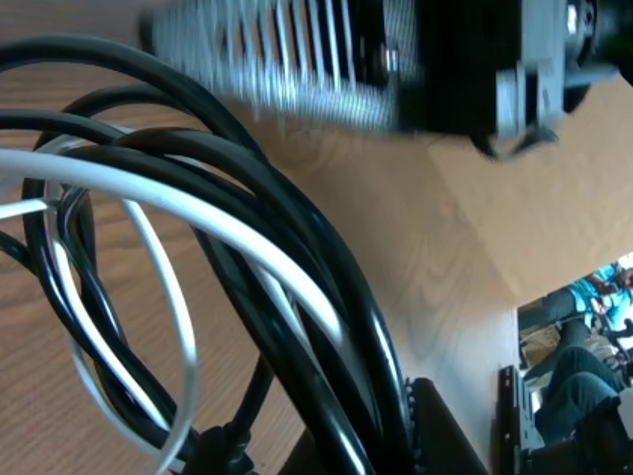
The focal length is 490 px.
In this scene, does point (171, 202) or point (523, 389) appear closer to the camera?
point (171, 202)

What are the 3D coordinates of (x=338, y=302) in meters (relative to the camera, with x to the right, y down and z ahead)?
(0.003, 0.009, 0.072)

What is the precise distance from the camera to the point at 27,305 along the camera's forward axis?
0.741 feet

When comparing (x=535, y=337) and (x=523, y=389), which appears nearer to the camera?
(x=523, y=389)

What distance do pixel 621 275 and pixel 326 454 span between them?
3.452m

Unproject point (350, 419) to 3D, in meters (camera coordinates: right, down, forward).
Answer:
(0.005, 0.026, 0.071)

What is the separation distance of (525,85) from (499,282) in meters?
0.930

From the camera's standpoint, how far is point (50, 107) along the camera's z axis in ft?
0.942

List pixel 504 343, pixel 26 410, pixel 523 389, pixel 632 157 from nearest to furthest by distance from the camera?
pixel 26 410, pixel 523 389, pixel 504 343, pixel 632 157

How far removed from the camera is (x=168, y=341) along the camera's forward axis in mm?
272

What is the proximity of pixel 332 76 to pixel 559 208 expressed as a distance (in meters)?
0.949

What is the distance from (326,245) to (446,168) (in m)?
0.966

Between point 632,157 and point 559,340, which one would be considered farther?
point 559,340

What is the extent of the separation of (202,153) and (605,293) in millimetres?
3459

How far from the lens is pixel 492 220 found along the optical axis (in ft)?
3.270

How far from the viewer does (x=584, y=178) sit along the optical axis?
90.6 cm

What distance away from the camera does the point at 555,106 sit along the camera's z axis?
128mm

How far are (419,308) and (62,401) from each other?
1.375 ft

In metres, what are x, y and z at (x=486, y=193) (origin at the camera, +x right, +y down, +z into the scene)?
(0.352, -0.091, 0.980)

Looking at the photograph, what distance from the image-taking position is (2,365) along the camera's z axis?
20.7 centimetres

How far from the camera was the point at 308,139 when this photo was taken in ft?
1.799

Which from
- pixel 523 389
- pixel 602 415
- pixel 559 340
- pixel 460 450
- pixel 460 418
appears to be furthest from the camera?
pixel 559 340

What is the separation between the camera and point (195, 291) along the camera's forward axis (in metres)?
0.305
